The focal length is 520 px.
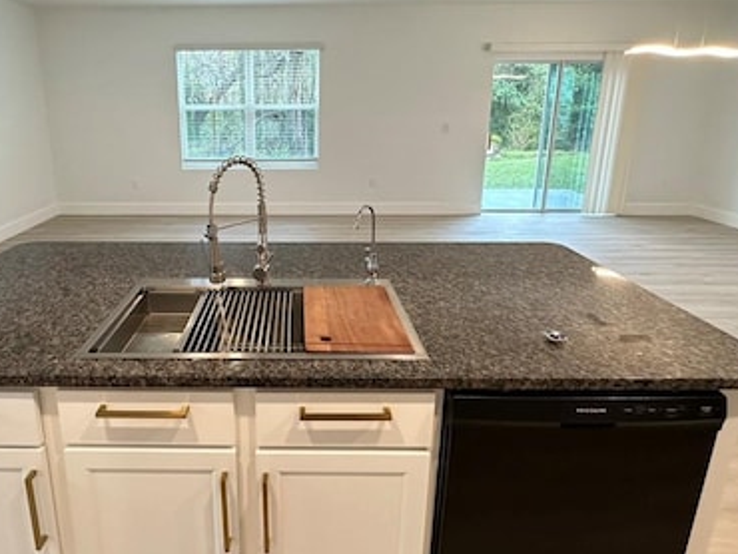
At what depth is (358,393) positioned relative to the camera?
46.7 inches

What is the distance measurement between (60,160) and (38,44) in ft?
4.55

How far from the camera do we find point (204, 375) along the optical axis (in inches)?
43.0

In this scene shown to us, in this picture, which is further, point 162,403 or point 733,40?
point 733,40

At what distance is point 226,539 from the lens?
127 centimetres

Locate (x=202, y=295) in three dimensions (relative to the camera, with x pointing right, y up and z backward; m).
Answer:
(-0.52, -0.05, -1.53)

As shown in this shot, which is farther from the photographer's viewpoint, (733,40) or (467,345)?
(733,40)

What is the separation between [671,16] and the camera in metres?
6.29

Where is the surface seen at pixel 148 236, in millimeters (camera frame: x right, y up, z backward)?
(-2416, 449, -5319)

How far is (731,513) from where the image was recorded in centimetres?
222

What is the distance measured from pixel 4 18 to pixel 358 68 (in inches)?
154

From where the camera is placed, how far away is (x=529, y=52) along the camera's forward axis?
6220 mm

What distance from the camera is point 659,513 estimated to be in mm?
1362

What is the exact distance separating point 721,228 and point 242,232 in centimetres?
535

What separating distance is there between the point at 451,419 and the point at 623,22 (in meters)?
6.52

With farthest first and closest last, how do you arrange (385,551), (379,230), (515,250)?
(379,230)
(515,250)
(385,551)

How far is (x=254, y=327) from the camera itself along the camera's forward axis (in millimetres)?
1408

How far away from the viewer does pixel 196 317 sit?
55.6 inches

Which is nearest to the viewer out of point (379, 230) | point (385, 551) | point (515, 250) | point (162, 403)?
point (162, 403)

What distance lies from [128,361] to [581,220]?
6.39 meters

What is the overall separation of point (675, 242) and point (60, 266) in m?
5.87

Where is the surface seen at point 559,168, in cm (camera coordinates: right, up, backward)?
(230, 139, -686)

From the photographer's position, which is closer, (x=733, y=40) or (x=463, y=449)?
(x=463, y=449)
